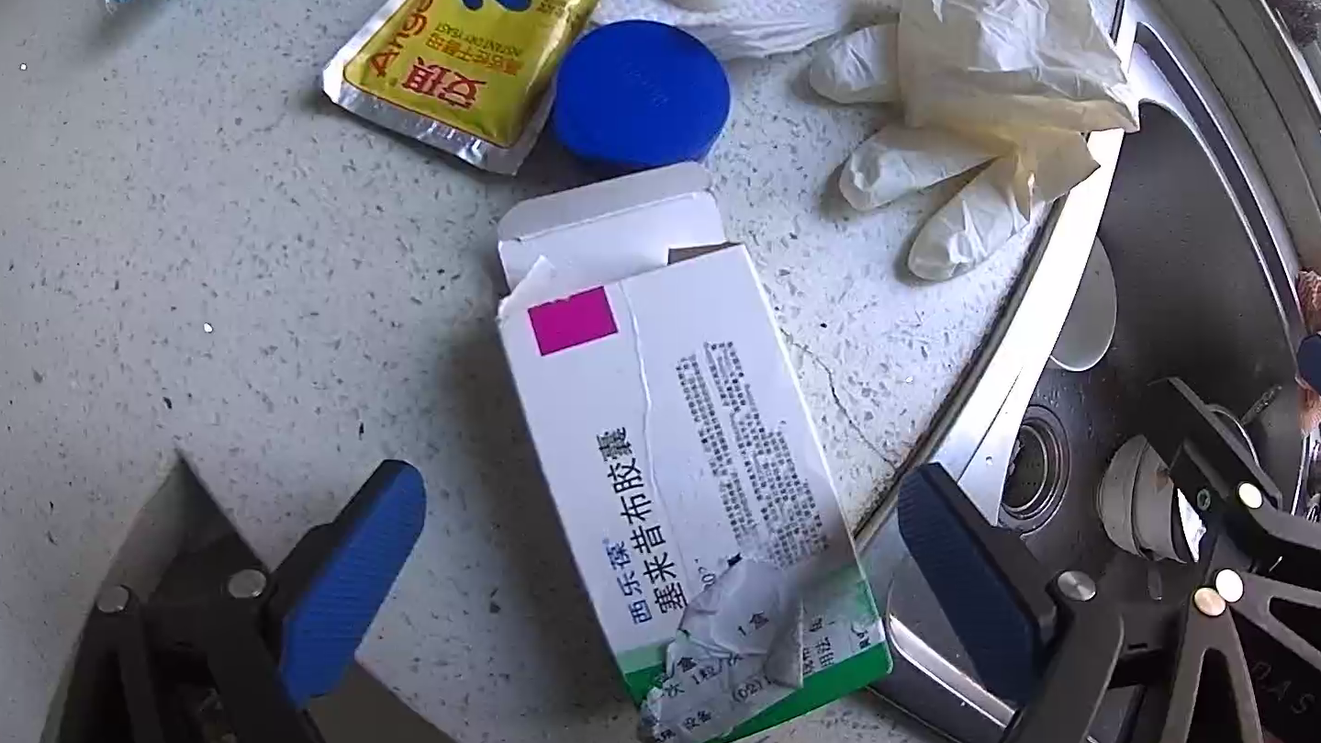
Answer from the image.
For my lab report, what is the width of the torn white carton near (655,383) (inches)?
About 2.1in.
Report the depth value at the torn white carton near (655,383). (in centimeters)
About 11.1cm.
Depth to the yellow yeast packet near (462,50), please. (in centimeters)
About 14.2cm.
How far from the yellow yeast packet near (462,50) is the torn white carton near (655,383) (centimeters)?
About 10.7cm.
